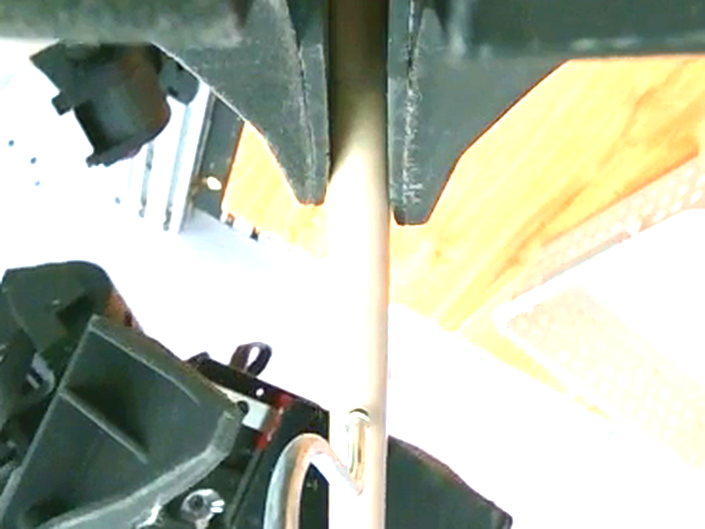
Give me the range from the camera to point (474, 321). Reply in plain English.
Relative to the camera, point (474, 321) sits at a depth of 788 mm.

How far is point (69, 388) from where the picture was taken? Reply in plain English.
Seen from the camera, point (69, 388) lies at a depth of 236 mm.

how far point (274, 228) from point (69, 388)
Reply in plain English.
The straight-line distance between point (274, 228) and point (69, 388) is 585 mm.

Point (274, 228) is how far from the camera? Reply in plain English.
Looking through the camera, point (274, 228) is about 816 mm away.

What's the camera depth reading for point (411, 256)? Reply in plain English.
The distance from the camera to point (411, 256) is 756 mm.

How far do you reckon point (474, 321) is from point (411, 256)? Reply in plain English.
The vector from point (474, 321) to point (411, 256) has a length of 93 mm.

